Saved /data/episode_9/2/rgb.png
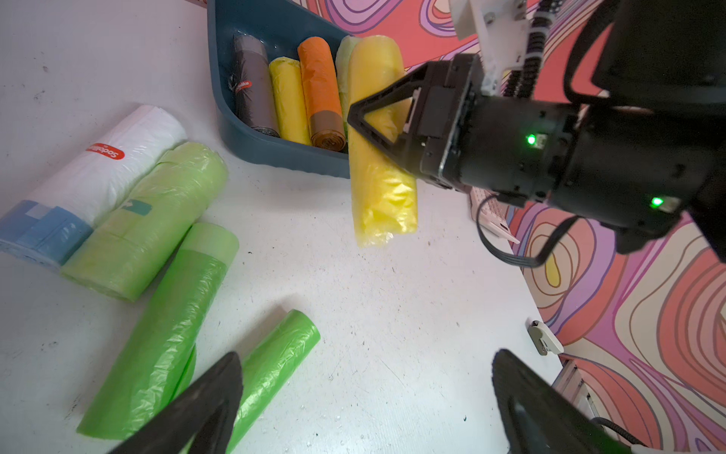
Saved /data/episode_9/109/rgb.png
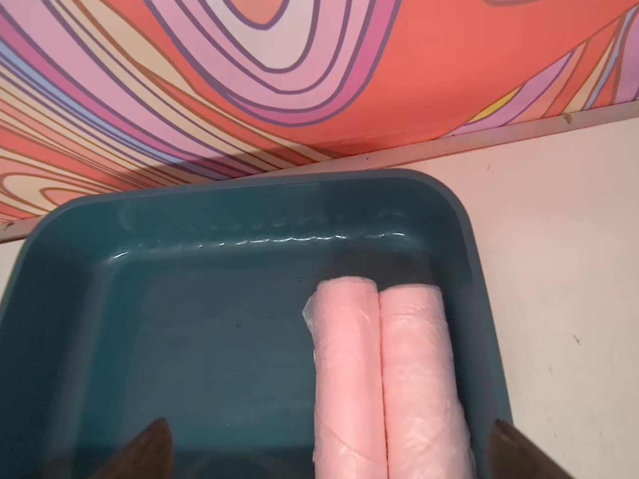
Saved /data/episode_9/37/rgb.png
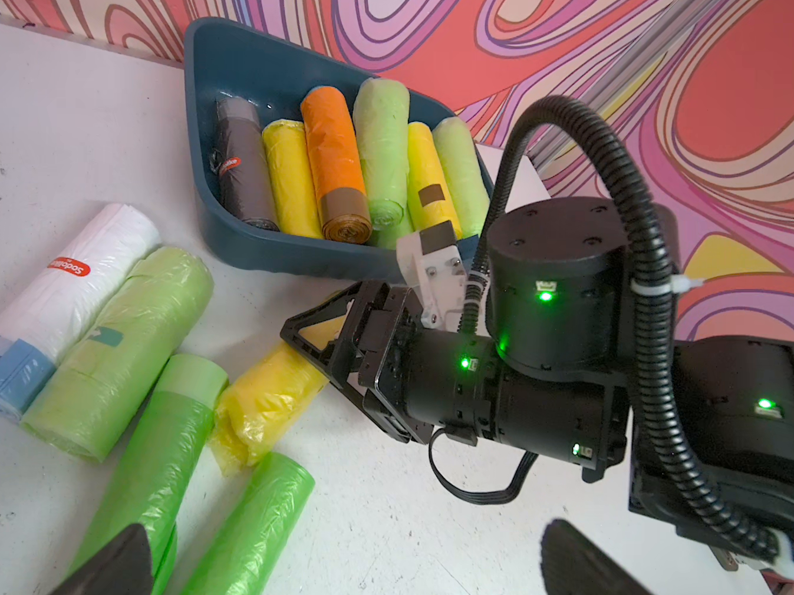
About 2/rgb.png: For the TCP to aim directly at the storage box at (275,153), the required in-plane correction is 0.10 meters to the left and 0.02 meters up.
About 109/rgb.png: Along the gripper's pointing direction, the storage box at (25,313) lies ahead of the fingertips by 0.16 meters.
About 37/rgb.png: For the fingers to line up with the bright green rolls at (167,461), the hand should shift 0.10 meters to the left.
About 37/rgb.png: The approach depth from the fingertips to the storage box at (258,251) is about 0.24 meters.
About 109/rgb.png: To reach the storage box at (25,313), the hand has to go left.
